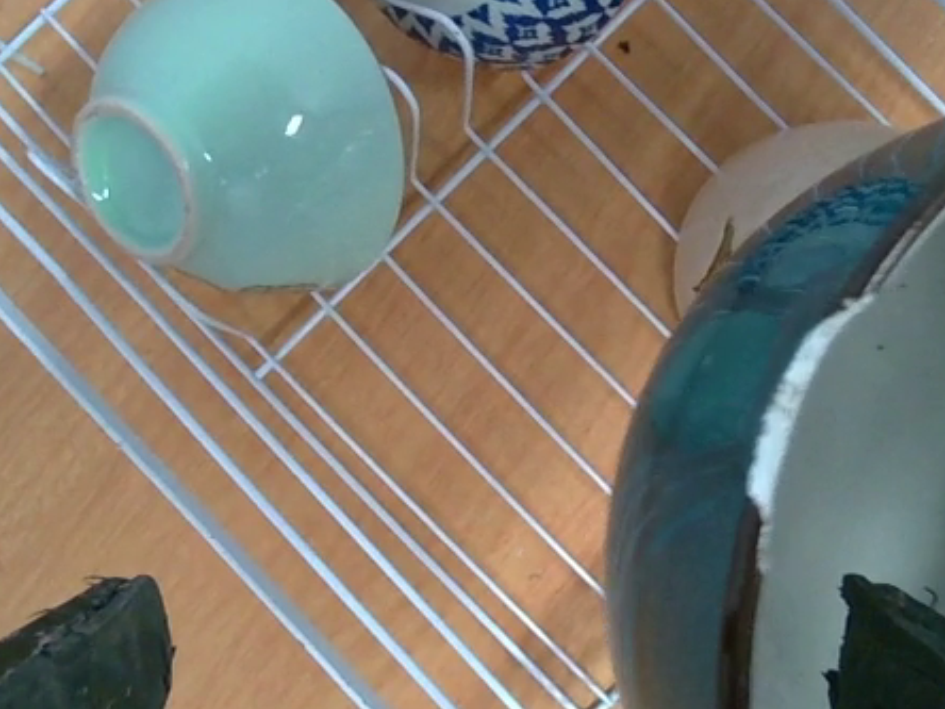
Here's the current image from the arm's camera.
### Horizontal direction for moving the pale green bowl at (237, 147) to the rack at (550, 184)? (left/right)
right

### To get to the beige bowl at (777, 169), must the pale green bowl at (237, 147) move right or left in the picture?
right

